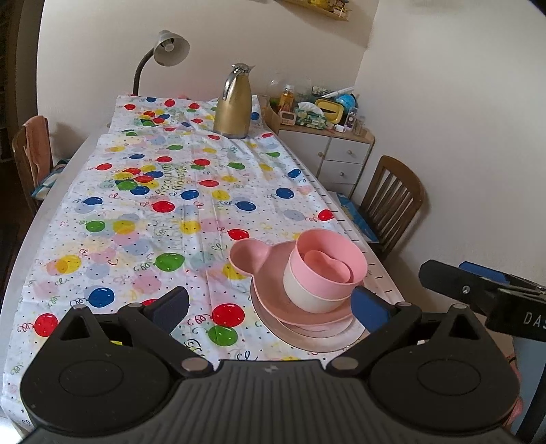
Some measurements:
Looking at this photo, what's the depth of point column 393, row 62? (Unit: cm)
Maybe 108.7 centimetres.
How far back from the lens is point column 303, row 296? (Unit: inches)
Approximately 13.9 inches.
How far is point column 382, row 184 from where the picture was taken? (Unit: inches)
It's roughly 50.5 inches from the lens.
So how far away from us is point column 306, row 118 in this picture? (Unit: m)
Its depth is about 1.177 metres.
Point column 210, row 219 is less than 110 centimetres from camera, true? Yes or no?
Yes
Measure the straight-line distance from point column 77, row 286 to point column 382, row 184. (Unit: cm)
My estimate is 137.6 centimetres.
